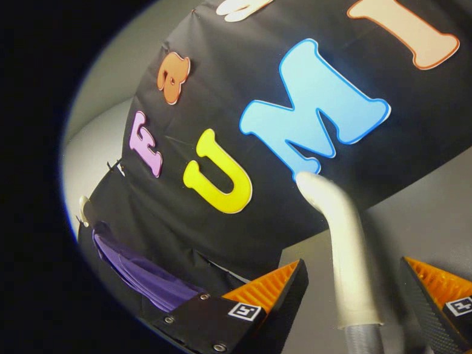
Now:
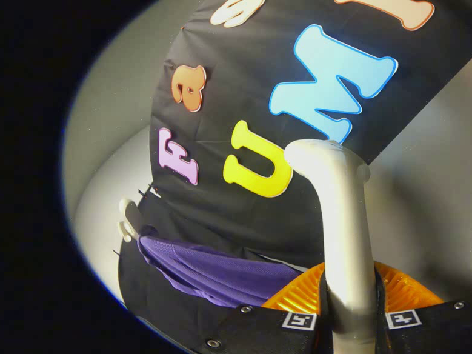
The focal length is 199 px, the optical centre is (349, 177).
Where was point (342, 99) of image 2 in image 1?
[317, 136]
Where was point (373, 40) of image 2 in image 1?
[371, 73]
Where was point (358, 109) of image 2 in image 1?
[331, 152]
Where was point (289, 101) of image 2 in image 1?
[260, 124]
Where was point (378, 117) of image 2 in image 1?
[350, 163]
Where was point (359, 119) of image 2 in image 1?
[330, 163]
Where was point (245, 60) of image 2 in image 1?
[230, 64]
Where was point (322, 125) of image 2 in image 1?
[289, 159]
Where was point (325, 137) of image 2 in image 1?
[290, 172]
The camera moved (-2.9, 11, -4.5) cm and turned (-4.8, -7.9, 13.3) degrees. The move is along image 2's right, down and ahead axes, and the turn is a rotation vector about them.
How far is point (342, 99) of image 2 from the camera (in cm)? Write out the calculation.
Match in image 1: (317, 136)
Lens distortion: too large to triangulate
Estimated depth ≈ 52.9 cm
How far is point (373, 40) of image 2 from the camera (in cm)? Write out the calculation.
Match in image 1: (371, 73)
Lens distortion: too large to triangulate
Estimated depth ≈ 41.4 cm
